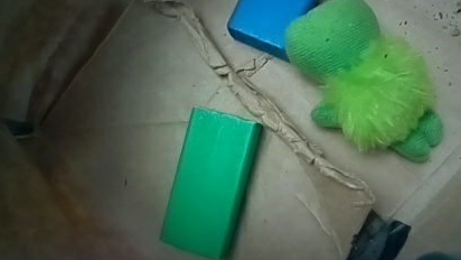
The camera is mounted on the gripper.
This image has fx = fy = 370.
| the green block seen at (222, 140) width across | 33 mm |
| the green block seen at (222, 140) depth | 168 mm |
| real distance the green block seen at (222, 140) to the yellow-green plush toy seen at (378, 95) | 70 mm |
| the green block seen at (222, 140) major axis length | 66 mm |
